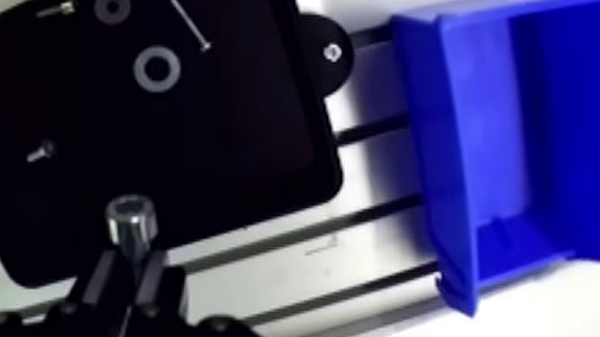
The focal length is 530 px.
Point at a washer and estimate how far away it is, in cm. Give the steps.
Position in the image: (154, 53)
Opposite edges: (133, 69), (180, 69)
Apparent span = 180 - 133 = 47 px
Real span ≈ 2.4 cm
Distance = focal length · real span / apparent span = 530 · 2.4 / 47 = 27.1 cm
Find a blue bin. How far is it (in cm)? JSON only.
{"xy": [516, 57], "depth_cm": 26.1}
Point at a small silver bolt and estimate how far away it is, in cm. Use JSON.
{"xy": [331, 50], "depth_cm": 25.1}
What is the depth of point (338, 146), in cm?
28.6
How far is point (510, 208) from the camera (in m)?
0.300
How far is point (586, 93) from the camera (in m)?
0.225
